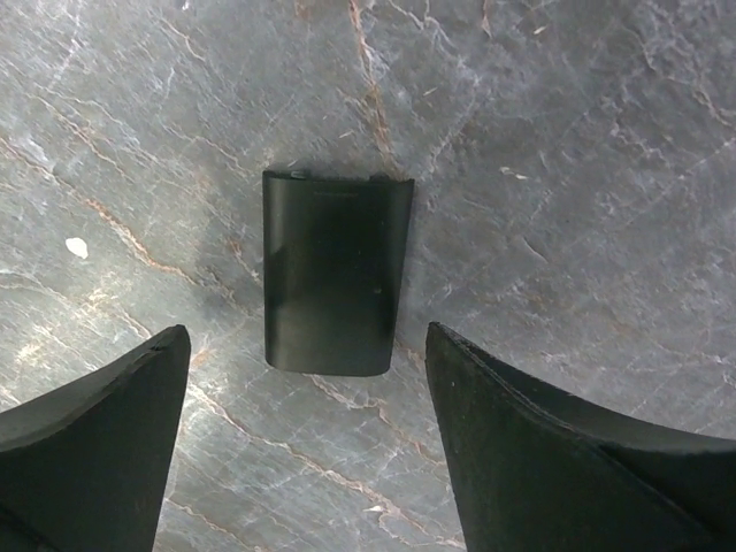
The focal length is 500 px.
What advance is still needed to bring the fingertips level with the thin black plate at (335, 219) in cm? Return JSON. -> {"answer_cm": 1.4}
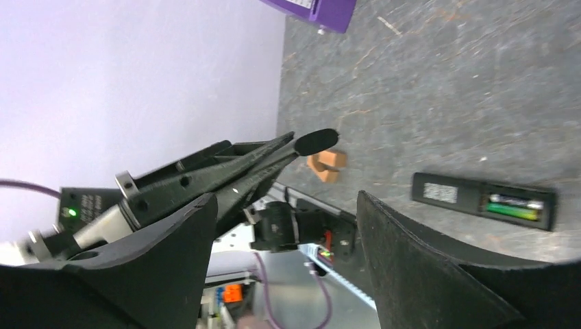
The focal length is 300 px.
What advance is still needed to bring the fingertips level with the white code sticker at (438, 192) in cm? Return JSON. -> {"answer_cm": 12.3}
